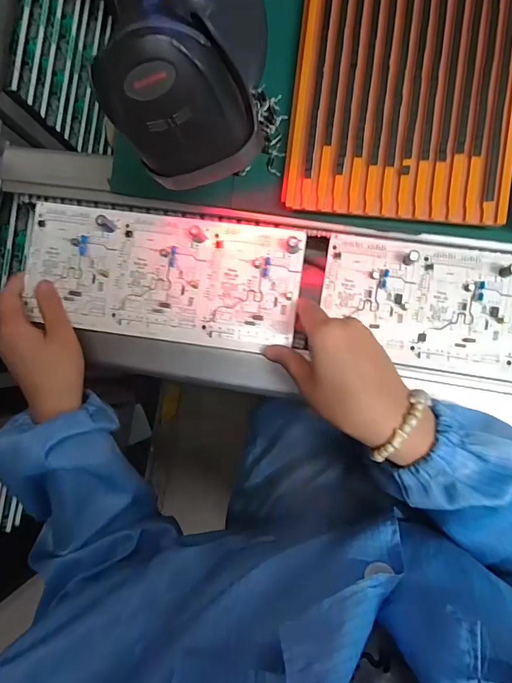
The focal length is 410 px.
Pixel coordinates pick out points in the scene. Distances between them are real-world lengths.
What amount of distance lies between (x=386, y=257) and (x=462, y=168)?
93mm

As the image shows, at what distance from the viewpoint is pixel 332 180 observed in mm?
356

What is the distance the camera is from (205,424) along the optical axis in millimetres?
1184

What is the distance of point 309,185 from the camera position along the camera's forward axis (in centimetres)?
35.8

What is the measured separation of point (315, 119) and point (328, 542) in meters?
0.345

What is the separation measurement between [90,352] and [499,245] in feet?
1.287

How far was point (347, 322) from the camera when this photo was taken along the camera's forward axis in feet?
1.012

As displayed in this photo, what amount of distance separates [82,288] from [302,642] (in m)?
0.325

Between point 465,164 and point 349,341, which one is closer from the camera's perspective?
point 349,341

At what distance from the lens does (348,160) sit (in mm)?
353

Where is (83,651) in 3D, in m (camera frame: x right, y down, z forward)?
(-0.106, 0.190, 0.251)

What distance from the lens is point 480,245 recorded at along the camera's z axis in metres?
0.372

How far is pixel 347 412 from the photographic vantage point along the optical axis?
0.293 m

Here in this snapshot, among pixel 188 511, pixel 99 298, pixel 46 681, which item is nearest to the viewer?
pixel 46 681

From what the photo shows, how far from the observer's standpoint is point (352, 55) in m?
0.353

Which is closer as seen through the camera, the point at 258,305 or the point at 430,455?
the point at 430,455

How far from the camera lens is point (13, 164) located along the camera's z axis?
17.06 inches

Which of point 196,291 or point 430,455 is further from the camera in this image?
point 196,291

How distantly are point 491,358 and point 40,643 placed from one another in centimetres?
40.7

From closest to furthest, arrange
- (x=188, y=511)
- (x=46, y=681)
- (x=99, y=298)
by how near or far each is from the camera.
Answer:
(x=46, y=681), (x=99, y=298), (x=188, y=511)

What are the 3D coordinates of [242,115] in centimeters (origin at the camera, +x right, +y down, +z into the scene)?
(-0.8, -13.0, 23.5)

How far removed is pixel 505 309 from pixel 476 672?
0.286 meters

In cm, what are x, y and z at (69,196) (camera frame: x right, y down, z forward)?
(-19.8, -15.5, 43.3)
